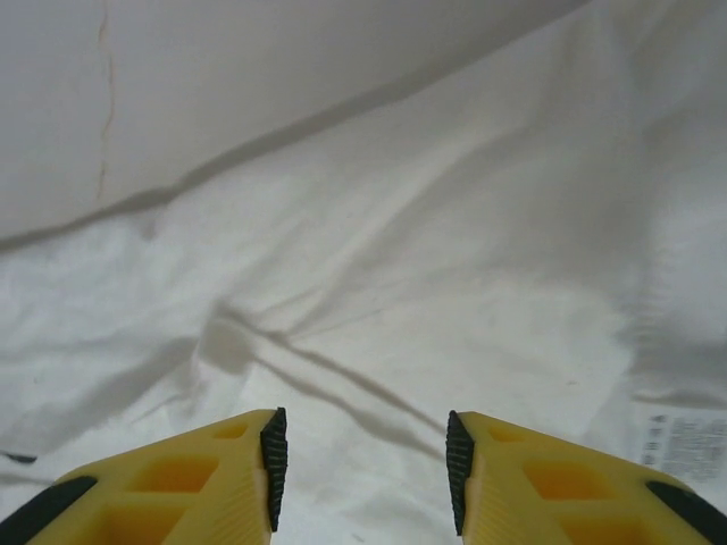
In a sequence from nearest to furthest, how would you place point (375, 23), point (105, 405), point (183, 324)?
point (375, 23), point (183, 324), point (105, 405)

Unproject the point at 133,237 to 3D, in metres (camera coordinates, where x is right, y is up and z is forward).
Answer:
(-0.104, 0.016, 0.202)

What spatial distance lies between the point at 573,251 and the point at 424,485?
0.12 meters

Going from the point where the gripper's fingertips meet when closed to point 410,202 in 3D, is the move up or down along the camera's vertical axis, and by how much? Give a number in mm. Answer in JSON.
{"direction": "up", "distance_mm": 58}

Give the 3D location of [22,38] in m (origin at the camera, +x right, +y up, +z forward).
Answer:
(-0.146, 0.101, 0.191)

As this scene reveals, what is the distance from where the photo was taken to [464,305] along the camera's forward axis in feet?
0.52

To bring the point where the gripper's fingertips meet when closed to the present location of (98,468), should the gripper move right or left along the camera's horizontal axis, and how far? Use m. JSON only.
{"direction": "left", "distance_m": 0.041}

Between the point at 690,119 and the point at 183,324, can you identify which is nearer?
the point at 690,119

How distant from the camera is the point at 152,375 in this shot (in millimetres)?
223

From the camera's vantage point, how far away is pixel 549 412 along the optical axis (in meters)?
0.16

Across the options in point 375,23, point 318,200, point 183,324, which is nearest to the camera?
point 375,23

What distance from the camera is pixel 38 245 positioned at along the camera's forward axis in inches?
8.86

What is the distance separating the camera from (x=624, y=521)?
0.187 ft

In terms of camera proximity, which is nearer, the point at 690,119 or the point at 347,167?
the point at 690,119

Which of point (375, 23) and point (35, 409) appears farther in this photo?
point (35, 409)

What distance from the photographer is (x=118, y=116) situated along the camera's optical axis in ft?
0.61

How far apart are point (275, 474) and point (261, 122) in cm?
12.4

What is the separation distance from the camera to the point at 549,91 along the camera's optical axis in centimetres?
13.1

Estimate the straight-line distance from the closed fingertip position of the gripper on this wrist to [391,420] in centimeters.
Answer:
9.4

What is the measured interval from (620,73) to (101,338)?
248 mm

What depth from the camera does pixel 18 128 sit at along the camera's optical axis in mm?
207

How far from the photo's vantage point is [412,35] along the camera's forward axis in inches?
5.47

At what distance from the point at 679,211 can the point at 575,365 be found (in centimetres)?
5.8

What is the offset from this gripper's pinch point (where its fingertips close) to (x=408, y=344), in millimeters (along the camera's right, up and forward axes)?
(17, 6, 77)

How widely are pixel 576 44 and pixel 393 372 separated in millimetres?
126

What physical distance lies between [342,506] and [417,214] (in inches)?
5.62

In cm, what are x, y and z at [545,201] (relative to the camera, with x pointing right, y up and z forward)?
(5.8, 2.2, 14.0)
